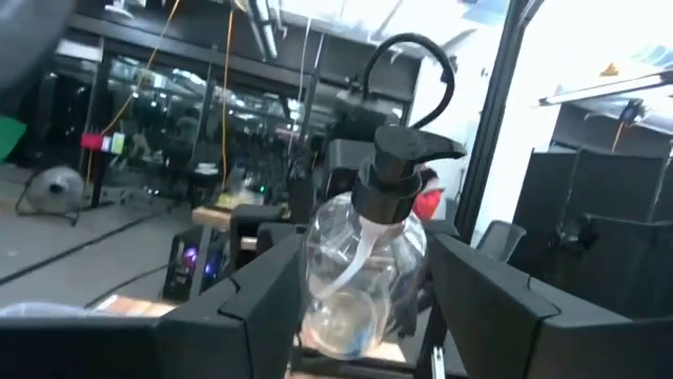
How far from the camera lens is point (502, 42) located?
2.273 ft

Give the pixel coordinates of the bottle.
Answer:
(363,262)

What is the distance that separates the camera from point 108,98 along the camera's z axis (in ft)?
14.221

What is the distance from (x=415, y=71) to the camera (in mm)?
4841

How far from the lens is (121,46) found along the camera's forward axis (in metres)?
4.360

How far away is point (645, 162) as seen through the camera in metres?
1.973

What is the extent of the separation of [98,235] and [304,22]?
138.83 inches

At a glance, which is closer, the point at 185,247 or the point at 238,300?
the point at 238,300

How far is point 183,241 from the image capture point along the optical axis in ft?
8.120

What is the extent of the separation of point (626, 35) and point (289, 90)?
3.548 m

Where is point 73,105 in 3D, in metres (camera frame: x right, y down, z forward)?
(-3.352, -1.094, 4.251)

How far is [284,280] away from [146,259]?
346.4cm

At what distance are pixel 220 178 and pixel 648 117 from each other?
212.81 inches

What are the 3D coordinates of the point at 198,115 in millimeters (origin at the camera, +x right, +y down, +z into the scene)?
(-1858, -1022, 4490)

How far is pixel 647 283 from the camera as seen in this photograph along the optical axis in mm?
1845

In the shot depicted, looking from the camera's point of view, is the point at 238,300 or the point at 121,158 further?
the point at 121,158

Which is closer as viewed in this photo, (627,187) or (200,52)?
(627,187)

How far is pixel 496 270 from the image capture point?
79mm
